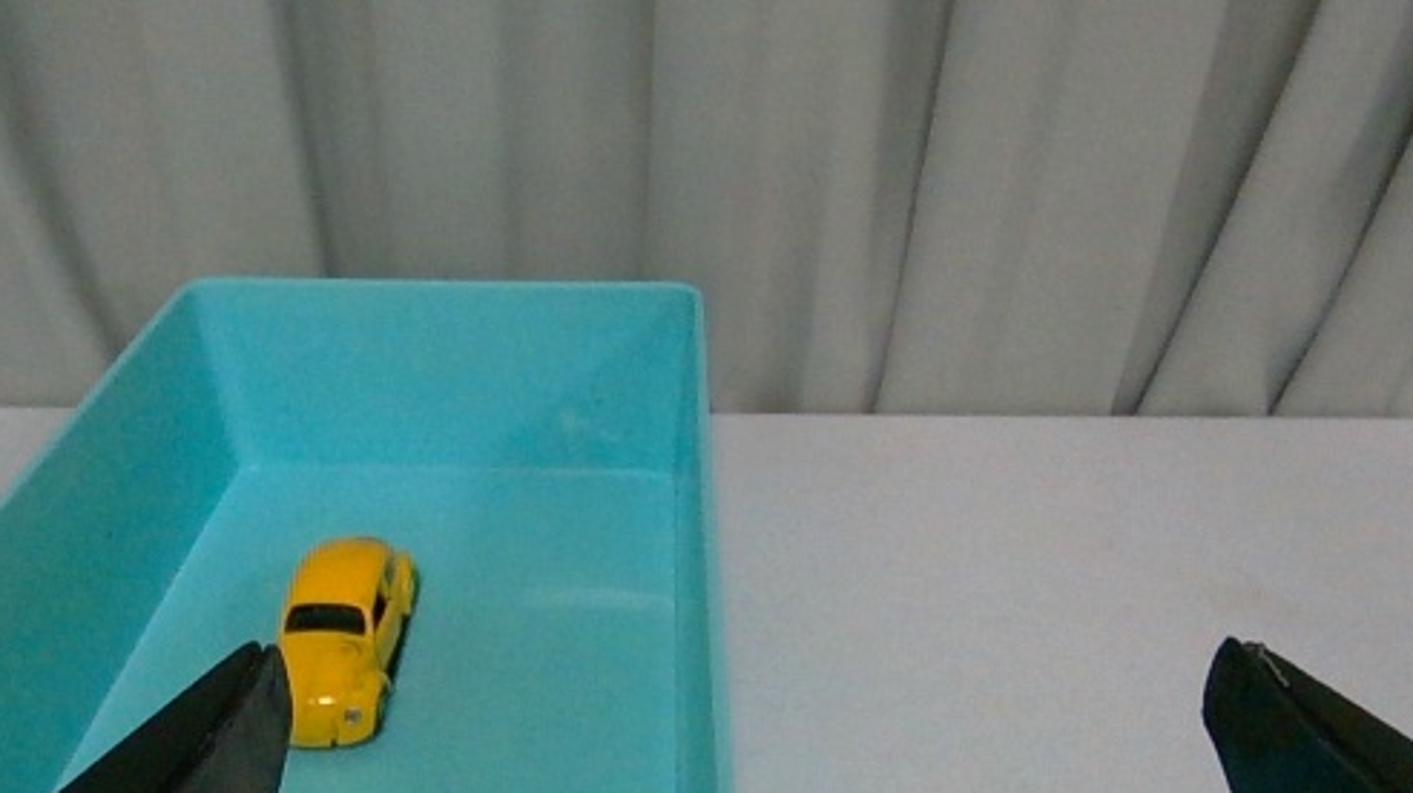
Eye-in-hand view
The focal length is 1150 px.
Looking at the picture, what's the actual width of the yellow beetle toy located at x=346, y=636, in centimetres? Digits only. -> 4.3
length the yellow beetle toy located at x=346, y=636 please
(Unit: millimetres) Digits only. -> 79
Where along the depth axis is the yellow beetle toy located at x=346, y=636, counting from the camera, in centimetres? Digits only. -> 40.2
